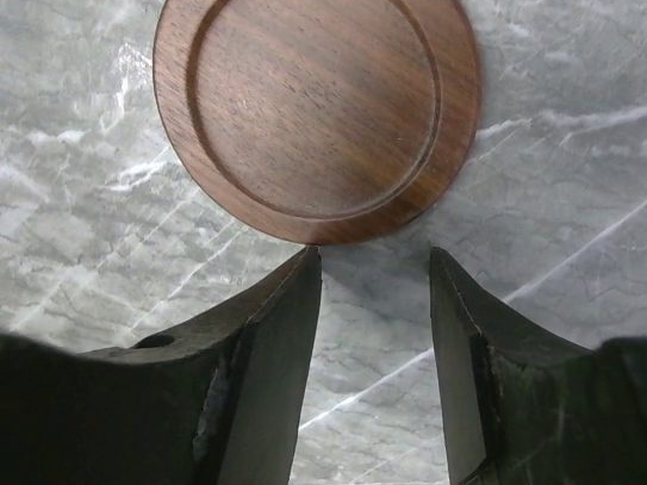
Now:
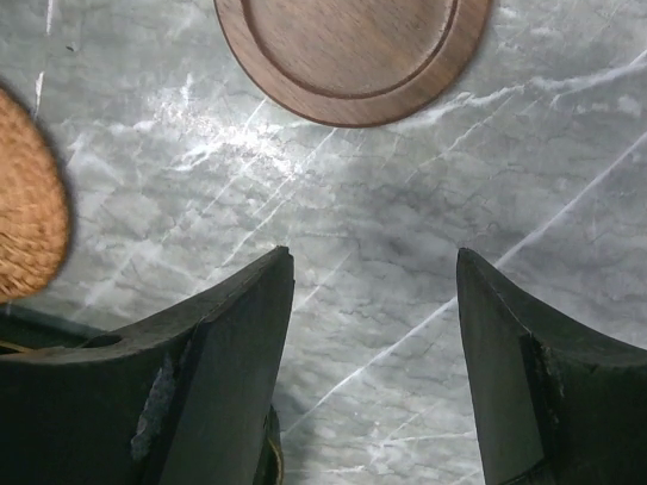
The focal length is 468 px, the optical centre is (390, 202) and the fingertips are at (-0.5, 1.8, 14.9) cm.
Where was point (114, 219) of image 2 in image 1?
[40, 240]
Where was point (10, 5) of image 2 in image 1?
out of view
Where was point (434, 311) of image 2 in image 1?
[409, 360]
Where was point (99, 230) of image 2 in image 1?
[22, 251]
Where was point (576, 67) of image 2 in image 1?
[595, 102]
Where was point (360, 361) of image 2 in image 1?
[324, 406]
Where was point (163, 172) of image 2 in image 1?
[96, 191]
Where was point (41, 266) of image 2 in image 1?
out of view
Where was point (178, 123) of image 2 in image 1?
[112, 136]
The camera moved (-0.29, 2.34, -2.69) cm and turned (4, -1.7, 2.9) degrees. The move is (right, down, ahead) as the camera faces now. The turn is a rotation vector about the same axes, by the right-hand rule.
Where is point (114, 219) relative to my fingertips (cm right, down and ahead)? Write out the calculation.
Match in image 1: (40, 240)
Lens distortion: small
With the camera's turn undone = (40, 240) rotated by (-4, 1.7, -2.9) degrees = (61, 289)
Shift in y = 289 − 219 = 70 px
Pixels from centre = 289 − 202 = 87 px
Depth = (focal length × move down − pixels from centre × move ahead) / shift = (468 × 2.34 − 87 × (-2.69)) / 70 = (1095.12 − (-234.03)) / 70 = 1329.15 / 70 = 19.0 cm
Right of the camera = (x − centre x) × depth / focal length = (114 − 390) × 19.0 / 468 = -11.2 cm
Down from the camera = (y − centre y) × depth / focal length = (219 − 202) × 19.0 / 468 = 0.7 cm
Offset = (right, down, depth) − fingertips = (-11.2, 0.7, 19.0) − (-0.5, 1.8, 14.9) = (-10.7, -1.1, 4.1) cm
Is that point where the fingertips would close? no
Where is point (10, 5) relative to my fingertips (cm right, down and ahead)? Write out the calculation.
Match in image 1: out of view, so can't triangulate
Estimated depth ≈ 16.4 cm
Right of the camera ≈ -13.5 cm
Down from the camera ≈ -7.0 cm
Offset = (right, down, depth) − fingertips = (-13.5, -7.0, 16.4) − (-0.5, 1.8, 14.9) = (-13.0, -8.8, 1.5) cm
Is that point where the fingertips would close? no
